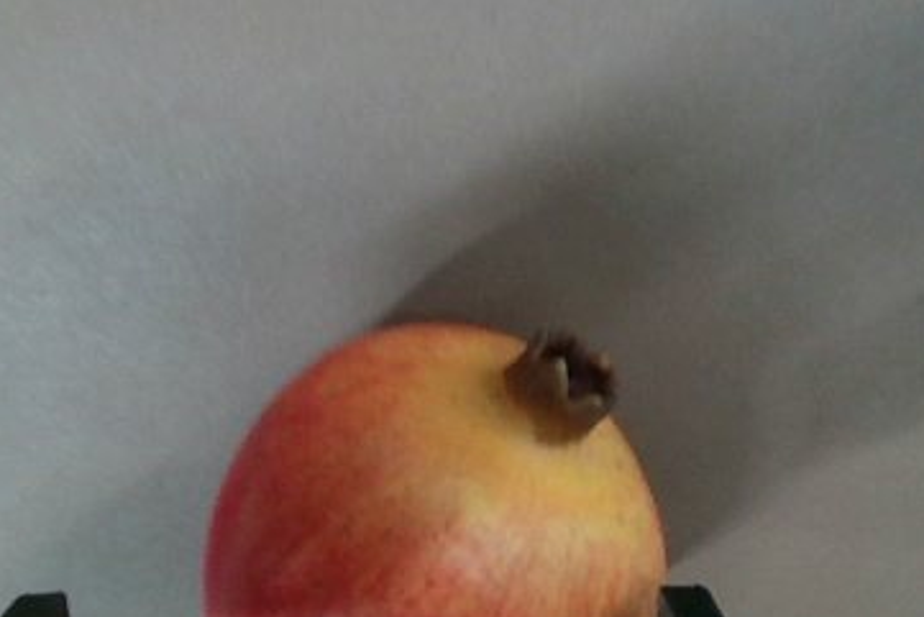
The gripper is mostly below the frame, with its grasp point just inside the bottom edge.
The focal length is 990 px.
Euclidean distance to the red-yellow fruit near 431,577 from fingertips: 3.0 cm
